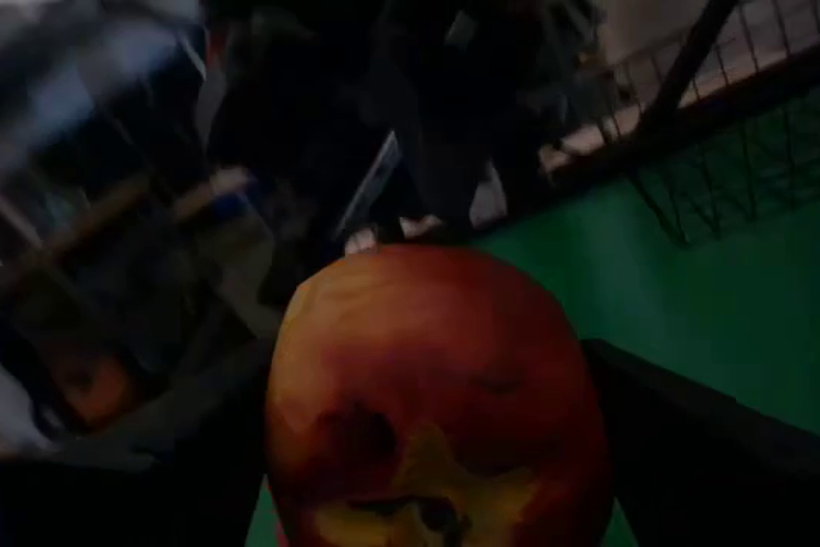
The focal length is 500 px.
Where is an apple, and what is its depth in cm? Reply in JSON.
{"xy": [435, 446], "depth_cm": 7.7}
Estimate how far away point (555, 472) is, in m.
0.08
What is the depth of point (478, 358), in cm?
8.0
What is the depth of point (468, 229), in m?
0.67
